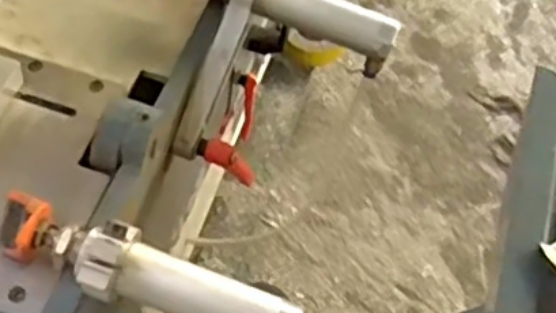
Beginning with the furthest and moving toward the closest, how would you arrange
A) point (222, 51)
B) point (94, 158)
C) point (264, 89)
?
point (264, 89) → point (222, 51) → point (94, 158)

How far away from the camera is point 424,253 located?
1616mm

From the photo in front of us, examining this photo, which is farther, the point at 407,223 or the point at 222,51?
the point at 407,223

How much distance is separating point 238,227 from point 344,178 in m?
0.384

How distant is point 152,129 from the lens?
595 millimetres

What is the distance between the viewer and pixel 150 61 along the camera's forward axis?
2.199ft

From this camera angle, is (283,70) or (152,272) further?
(283,70)

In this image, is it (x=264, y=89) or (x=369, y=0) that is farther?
(x=369, y=0)

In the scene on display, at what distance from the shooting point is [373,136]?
1740 mm

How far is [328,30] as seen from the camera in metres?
0.673

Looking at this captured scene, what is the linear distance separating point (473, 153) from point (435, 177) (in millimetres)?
106

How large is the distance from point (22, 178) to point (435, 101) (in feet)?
4.462

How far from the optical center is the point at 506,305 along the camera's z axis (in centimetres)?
55.9

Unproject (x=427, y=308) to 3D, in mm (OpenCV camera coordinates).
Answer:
(282, 287, 1549)

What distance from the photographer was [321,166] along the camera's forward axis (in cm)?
166.9

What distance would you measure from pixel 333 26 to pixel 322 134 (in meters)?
1.046

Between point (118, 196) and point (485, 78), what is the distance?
142.0 centimetres

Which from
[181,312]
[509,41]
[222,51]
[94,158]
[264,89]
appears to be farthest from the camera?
[509,41]

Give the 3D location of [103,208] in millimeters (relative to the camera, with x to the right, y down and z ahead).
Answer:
(-129, 39, 587)

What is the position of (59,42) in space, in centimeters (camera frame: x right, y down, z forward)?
(-18.8, -9.8, 67.9)

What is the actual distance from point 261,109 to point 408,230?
1.372 feet

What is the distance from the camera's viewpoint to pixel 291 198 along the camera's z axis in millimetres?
1621

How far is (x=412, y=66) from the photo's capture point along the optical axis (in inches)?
73.36
